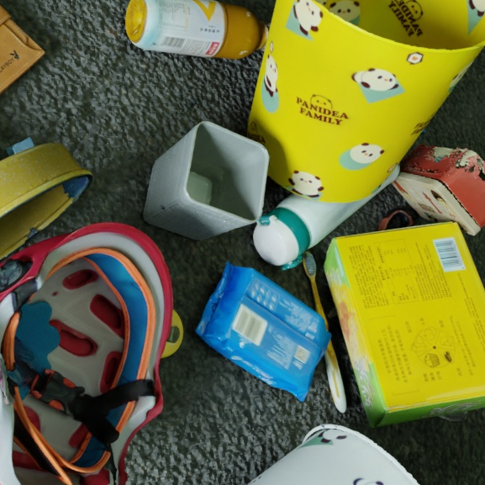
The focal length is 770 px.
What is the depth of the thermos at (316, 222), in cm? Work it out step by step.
Edges: (280, 266), (397, 166)
Actual size parallel to the image plane ≈ 18.6 cm
Apparent size = √((397 − 280)² + (266 − 166)²) = 154 px
Depth = focal length × actual size ÷ apparent size = 770 × 18.6 ÷ 154 = 93.0 cm
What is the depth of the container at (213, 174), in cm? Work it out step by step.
Edges: (148, 182), (266, 182)
Actual size parallel to the image plane ≈ 12.6 cm
Apparent size = 266 − 148 = 118 px
Depth = focal length × actual size ÷ apparent size = 770 × 12.6 ÷ 118 = 82.2 cm
